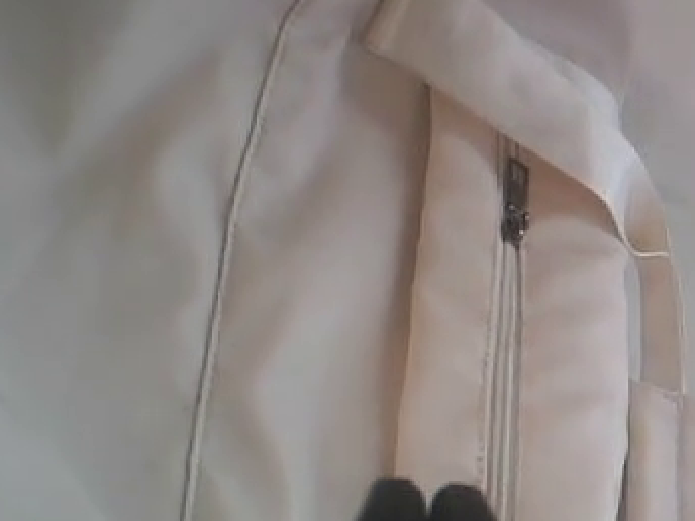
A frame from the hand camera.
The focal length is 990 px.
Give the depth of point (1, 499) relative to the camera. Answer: Estimated at 21 cm.
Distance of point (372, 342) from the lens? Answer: Point (372, 342) sits about 33 cm away.
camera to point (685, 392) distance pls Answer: I'd estimate 43 cm.
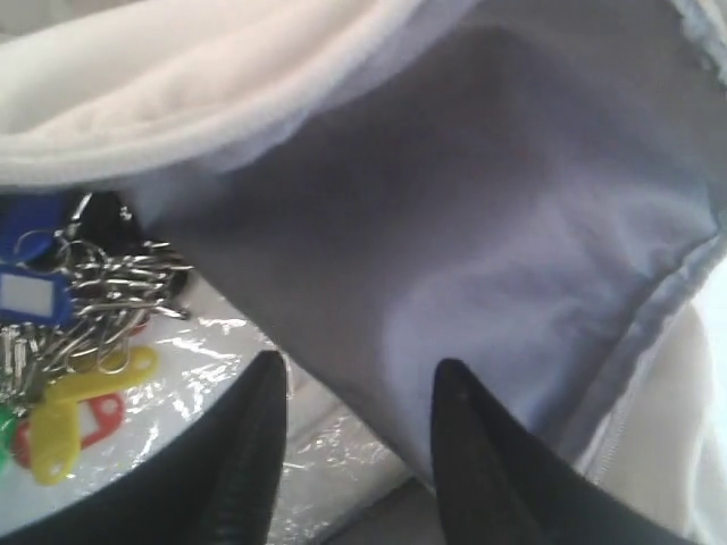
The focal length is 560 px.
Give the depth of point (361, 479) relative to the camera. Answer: Estimated at 30 cm.
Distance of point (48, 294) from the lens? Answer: Point (48, 294) sits about 22 cm away.
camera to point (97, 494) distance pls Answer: I'd estimate 7 cm.
